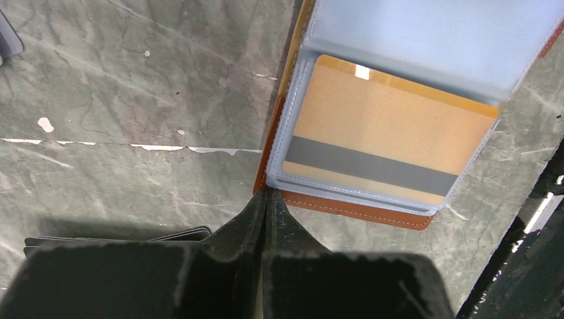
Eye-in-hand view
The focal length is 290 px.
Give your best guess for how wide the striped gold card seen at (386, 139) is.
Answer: 5.4 centimetres
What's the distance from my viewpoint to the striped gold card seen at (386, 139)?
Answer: 12.9 centimetres
